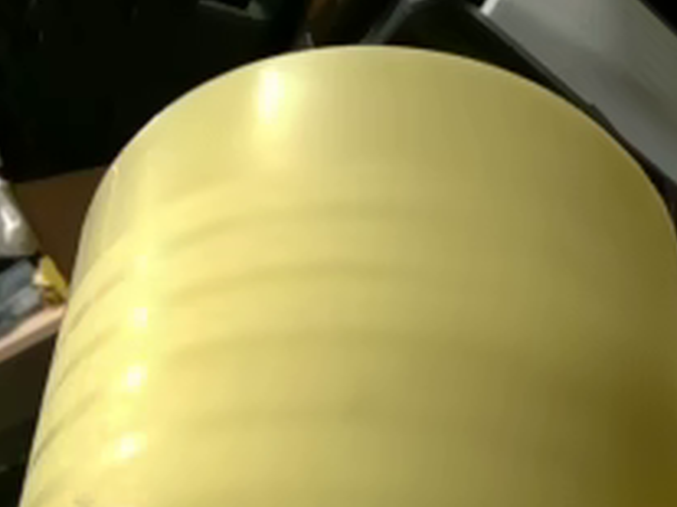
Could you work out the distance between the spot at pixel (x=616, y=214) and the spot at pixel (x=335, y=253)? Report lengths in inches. 1.1 inches
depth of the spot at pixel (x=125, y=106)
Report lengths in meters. 0.250 meters
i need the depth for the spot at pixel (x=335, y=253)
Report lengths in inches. 3.4 inches
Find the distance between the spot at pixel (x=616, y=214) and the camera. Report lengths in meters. 0.098 meters
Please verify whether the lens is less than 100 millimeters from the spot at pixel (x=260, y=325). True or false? true
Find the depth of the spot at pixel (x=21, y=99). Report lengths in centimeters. 25.5 centimeters
